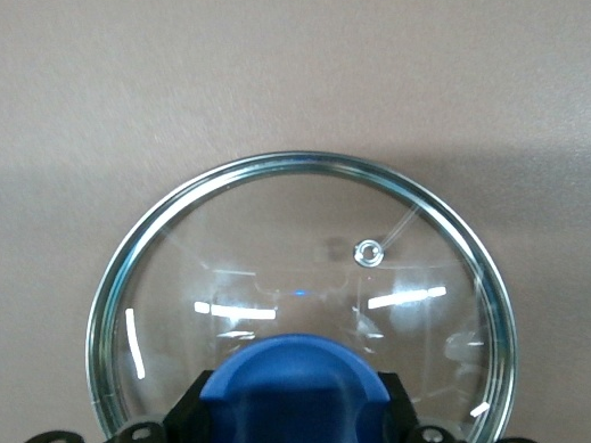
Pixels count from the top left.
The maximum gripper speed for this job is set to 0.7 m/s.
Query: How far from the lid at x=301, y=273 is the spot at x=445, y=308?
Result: 0.060 m or so.
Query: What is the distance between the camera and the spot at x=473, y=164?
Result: Depth: 0.170 m.
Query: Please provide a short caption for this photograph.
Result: A clear glass lid with a metal rim rests on a plain beige surface beneath a gripper.
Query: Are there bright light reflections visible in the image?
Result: Yes, there are.
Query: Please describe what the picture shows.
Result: The picture shows a round, transparent lid with a shiny metal rim and a small vent hole on a beige surface, with a blue and black gripper at the bottom edge of the view.
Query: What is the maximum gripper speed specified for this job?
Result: 0.7 m/s
